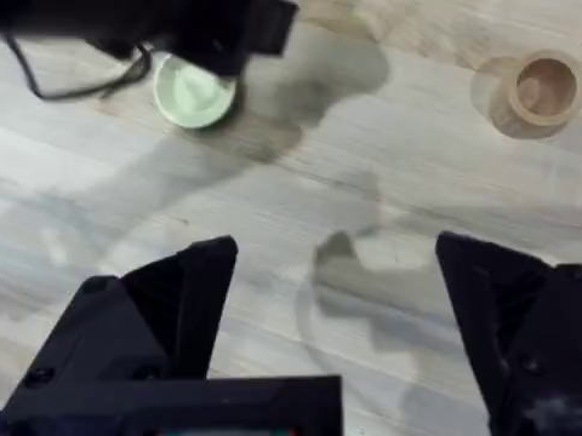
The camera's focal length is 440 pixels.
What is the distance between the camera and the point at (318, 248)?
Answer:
Estimated at 40.8 cm.
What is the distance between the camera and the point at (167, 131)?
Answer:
Estimated at 43.7 cm.
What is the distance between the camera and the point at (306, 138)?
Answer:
Estimated at 41.0 cm.
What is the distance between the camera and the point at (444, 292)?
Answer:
Estimated at 38.5 cm.
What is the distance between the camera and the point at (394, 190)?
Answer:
Estimated at 39.4 cm.
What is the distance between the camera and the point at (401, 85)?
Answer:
Estimated at 39.2 cm.
